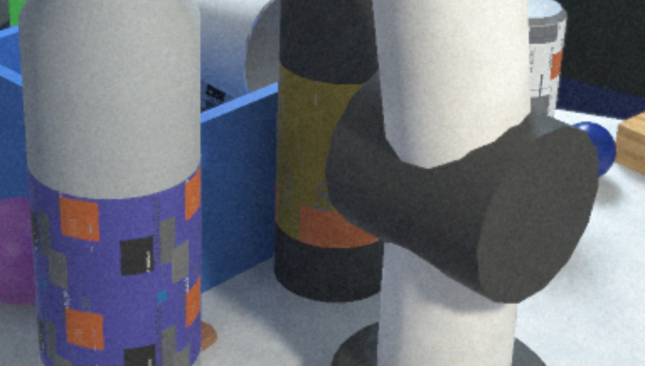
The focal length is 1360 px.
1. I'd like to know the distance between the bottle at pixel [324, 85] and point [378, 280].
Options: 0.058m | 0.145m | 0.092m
0.145m
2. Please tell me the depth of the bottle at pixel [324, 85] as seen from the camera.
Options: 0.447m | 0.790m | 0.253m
0.790m
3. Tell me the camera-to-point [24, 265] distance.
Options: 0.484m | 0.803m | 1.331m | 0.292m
0.803m
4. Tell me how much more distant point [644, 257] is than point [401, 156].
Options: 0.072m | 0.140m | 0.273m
0.273m
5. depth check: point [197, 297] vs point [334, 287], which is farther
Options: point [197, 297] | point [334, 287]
point [334, 287]
